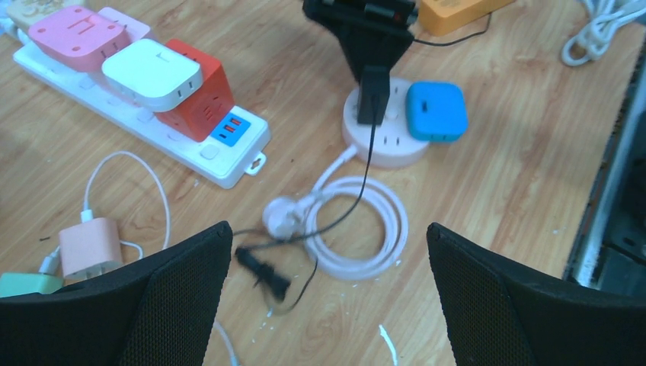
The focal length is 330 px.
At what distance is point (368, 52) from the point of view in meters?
0.297

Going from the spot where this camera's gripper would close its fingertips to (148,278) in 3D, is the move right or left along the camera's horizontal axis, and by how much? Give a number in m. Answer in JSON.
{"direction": "left", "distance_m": 0.046}

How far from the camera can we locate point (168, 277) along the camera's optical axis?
0.093 m

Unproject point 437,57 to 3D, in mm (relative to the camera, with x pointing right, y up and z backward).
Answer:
(140, 166, -422)

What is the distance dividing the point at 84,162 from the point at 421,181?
359 millimetres

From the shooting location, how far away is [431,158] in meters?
0.360

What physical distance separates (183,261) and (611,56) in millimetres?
568

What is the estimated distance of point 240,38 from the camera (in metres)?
0.428

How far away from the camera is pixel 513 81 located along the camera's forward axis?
16.09 inches

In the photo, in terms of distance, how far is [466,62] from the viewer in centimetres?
41.9

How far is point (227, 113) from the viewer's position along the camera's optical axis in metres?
0.341

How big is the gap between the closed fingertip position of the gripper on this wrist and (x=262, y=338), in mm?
183

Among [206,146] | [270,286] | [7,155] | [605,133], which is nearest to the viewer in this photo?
[270,286]

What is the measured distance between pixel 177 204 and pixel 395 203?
220mm

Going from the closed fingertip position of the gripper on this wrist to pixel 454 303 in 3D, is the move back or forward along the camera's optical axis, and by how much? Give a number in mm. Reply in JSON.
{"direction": "back", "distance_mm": 35}

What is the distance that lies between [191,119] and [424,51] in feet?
0.995

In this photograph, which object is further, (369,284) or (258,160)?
(258,160)

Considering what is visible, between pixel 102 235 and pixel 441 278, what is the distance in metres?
0.292

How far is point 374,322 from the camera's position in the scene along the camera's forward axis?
0.289 metres

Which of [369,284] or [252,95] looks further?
[252,95]

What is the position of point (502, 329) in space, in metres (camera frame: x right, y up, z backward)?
(0.044, -0.036, -0.082)

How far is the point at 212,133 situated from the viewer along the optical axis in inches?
13.03

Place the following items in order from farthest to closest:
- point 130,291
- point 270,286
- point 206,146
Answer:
point 206,146 → point 270,286 → point 130,291

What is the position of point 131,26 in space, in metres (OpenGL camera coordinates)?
(-0.188, 0.152, -0.309)

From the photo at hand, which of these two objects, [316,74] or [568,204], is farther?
[316,74]

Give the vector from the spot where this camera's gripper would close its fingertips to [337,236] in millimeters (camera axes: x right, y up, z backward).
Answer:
(9, -30, -172)

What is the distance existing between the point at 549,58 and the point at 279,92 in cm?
35.5
